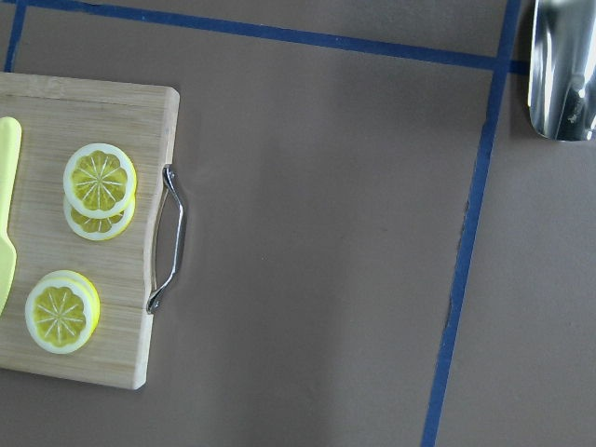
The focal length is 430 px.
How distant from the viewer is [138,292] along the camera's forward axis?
34.3 cm

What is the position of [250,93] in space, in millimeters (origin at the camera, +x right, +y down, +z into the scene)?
(-40, -104, 348)

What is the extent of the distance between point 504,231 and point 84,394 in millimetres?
363

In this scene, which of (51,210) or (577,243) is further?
(51,210)

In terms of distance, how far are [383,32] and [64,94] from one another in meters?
0.26

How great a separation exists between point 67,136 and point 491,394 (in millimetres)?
389

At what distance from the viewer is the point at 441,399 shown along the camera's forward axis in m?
0.33

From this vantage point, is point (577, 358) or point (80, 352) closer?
point (577, 358)

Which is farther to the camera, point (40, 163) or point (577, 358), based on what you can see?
point (40, 163)

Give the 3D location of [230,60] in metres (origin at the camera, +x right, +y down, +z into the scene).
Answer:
(-0.056, -0.131, 0.351)

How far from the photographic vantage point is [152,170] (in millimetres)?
343

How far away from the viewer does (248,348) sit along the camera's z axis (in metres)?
0.34

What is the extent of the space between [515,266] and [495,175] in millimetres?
71

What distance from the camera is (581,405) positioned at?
1.044ft

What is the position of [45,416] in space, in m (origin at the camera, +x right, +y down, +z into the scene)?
(-0.215, 0.165, 0.362)

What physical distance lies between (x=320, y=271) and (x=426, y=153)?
123 millimetres

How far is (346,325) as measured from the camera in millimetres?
337

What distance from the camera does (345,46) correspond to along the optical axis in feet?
1.12

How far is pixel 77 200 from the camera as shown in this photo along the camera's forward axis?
33.8 centimetres

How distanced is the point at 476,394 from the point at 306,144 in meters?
0.23

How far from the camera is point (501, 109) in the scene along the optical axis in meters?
0.33
